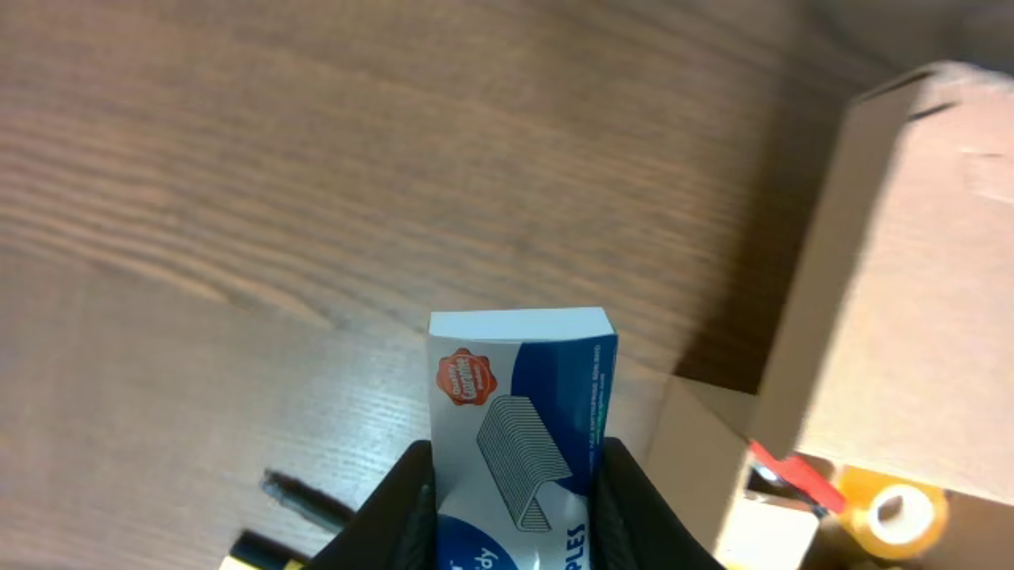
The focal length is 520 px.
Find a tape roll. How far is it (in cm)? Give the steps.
Location: (895, 513)
Edges: (847, 507), (942, 531)
Span in pixels = sqrt((942 - 847)^2 + (531 - 507)^2) = 98 px
Physical span ≈ 5.9 cm
Depth = focal length * physical span / span in pixels = 520 * 5.9 / 98 = 31.3 cm
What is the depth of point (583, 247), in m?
0.292
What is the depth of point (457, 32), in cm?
27.6
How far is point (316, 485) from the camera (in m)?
0.306
